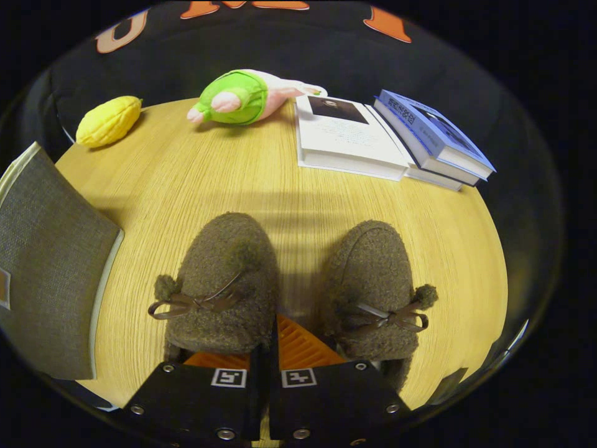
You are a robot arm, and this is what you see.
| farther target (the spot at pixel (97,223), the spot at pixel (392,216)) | the spot at pixel (392,216) |
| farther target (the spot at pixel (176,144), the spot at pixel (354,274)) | the spot at pixel (176,144) |
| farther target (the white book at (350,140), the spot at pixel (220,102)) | the white book at (350,140) |
